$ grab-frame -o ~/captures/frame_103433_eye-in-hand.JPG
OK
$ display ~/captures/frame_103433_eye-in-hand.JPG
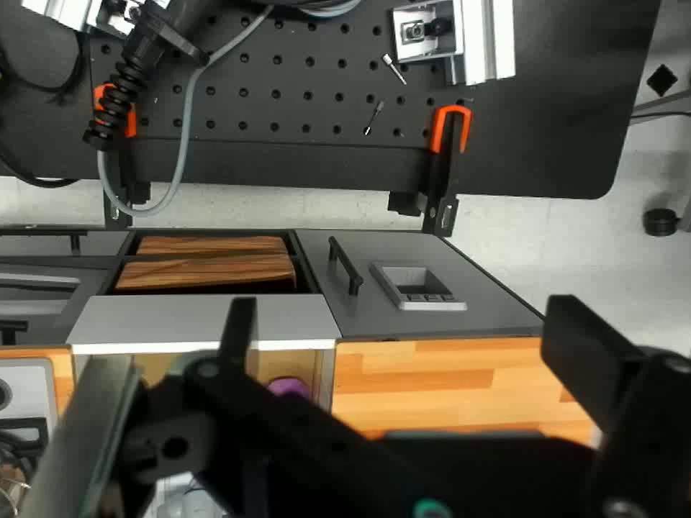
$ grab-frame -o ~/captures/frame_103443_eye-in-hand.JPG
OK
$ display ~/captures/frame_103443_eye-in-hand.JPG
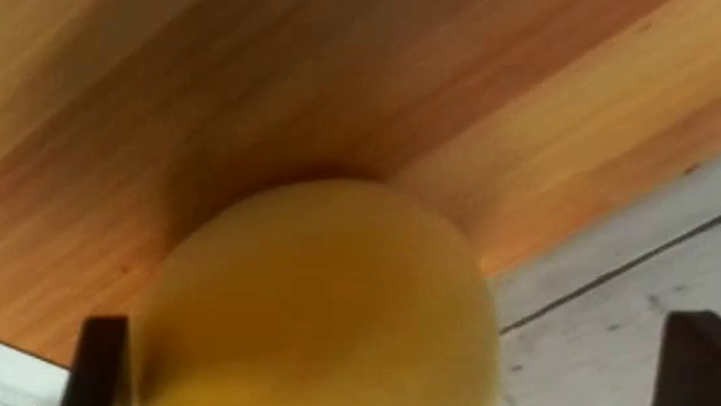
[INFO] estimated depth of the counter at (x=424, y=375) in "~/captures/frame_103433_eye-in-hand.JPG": 0.72m
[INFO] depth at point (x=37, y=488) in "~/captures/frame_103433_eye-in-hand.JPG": 0.08m
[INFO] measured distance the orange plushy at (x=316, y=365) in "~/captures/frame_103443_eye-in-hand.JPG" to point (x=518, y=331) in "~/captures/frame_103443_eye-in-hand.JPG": 0.08m
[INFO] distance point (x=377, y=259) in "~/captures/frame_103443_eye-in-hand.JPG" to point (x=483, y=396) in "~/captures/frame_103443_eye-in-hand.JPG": 0.03m
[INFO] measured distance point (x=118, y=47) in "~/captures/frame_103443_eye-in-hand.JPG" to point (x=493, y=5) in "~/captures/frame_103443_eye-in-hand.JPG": 0.06m
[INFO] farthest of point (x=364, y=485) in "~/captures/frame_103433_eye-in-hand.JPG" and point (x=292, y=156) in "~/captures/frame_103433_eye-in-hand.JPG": Point (x=292, y=156) in "~/captures/frame_103433_eye-in-hand.JPG"
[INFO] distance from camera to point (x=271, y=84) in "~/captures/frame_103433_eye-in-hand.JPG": 0.47m
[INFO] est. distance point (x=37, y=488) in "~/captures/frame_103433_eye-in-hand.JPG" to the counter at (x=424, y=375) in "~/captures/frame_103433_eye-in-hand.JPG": 0.67m
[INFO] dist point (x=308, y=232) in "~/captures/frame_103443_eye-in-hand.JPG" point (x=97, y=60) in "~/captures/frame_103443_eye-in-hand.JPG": 0.04m
